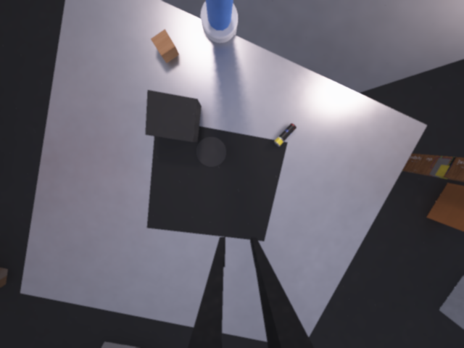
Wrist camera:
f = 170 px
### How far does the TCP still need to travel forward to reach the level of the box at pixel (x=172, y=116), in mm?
Roughly 288 mm ahead of the tips.

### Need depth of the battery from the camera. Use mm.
It's 469 mm away.

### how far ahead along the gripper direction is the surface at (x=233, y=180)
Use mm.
About 365 mm.

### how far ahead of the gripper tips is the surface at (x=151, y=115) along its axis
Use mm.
Approx. 285 mm.

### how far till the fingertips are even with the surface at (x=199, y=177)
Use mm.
Still 361 mm.

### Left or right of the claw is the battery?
Right for the battery.

